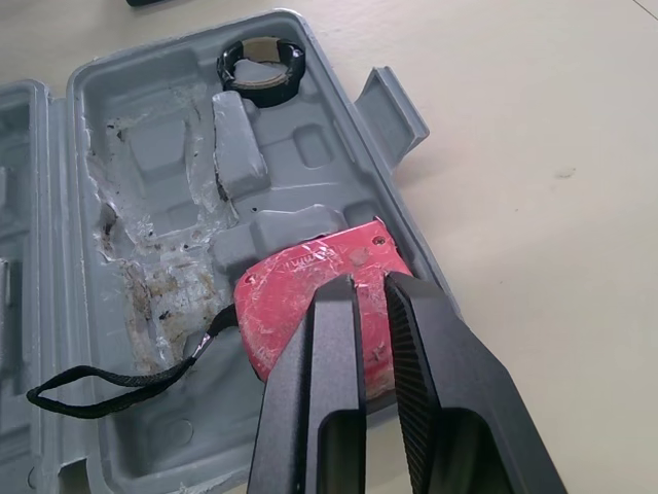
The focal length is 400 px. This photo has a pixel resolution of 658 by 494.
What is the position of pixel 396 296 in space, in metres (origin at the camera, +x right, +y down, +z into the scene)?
(0.014, 0.011, 0.085)

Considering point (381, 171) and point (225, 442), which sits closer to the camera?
point (225, 442)

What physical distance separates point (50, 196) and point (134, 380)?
3.66 inches

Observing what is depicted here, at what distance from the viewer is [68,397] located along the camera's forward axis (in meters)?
0.13

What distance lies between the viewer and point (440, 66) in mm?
237

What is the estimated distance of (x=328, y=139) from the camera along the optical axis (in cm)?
19.4

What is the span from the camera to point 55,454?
0.397 ft

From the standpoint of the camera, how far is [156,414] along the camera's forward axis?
0.14m

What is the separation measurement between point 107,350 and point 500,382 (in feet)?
0.43

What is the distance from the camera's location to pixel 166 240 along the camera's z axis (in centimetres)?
17.5

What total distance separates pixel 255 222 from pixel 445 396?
0.12 metres

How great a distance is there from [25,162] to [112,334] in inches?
4.53

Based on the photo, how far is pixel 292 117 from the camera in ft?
0.66

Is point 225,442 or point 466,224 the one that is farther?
point 466,224

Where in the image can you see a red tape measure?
[309,298]

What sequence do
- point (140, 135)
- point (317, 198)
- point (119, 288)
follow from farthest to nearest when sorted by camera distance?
1. point (140, 135)
2. point (317, 198)
3. point (119, 288)

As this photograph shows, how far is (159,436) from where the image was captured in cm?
13.3

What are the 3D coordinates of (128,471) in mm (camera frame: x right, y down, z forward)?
(-61, 69, 122)
